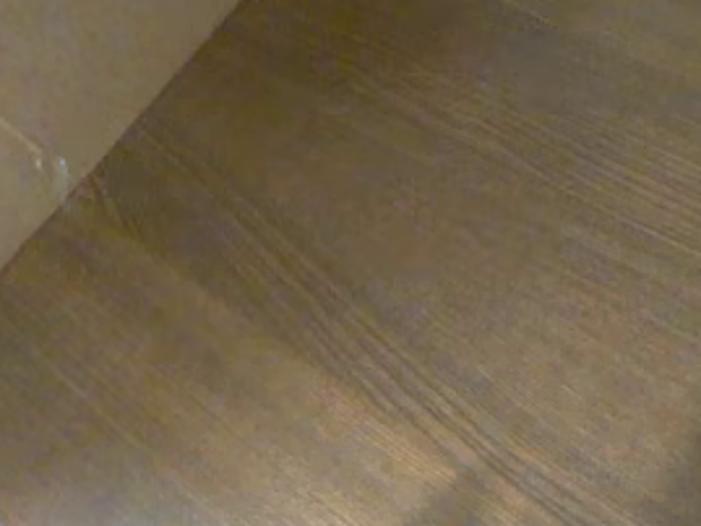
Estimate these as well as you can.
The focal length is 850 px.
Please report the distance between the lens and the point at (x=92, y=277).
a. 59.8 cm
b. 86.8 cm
a
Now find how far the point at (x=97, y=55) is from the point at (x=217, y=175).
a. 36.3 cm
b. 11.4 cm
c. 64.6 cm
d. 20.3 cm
b
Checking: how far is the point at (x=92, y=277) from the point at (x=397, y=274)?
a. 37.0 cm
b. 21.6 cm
b
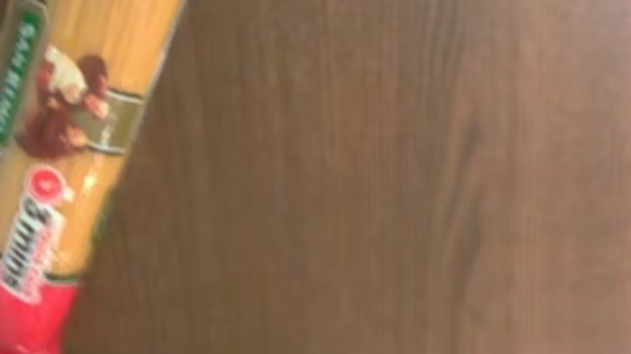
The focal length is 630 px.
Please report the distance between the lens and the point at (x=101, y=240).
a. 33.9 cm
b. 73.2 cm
a
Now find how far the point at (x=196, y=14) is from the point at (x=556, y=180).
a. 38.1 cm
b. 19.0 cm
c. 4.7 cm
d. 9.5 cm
b
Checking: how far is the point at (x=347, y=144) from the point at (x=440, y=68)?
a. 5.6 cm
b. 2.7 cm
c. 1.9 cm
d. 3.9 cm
a
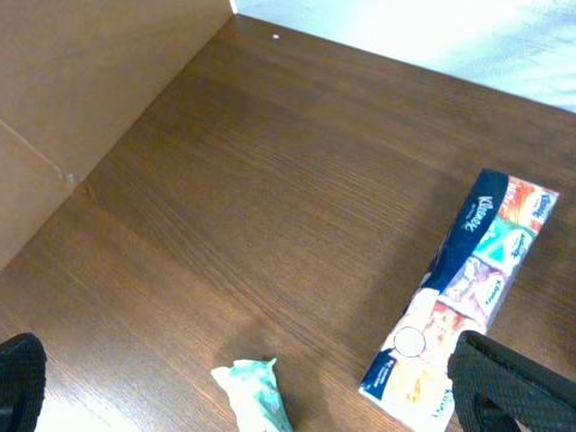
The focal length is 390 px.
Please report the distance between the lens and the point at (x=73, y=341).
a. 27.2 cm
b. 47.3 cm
b
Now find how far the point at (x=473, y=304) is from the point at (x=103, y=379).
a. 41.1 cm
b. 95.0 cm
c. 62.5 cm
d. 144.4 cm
a
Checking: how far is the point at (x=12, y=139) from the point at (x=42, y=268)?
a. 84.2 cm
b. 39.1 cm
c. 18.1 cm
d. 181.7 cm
c
